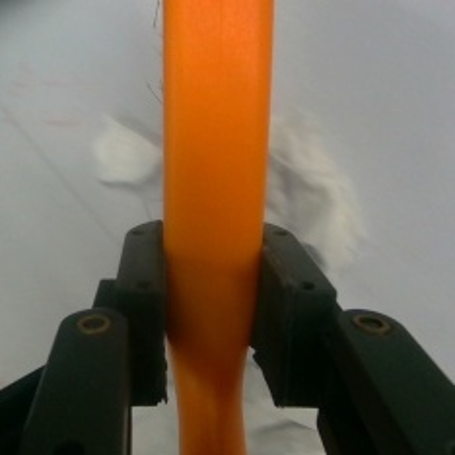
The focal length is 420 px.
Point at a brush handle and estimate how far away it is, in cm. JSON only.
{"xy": [216, 146], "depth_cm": 8.4}
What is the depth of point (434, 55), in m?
0.18
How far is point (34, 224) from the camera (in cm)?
21.6
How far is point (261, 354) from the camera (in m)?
0.09
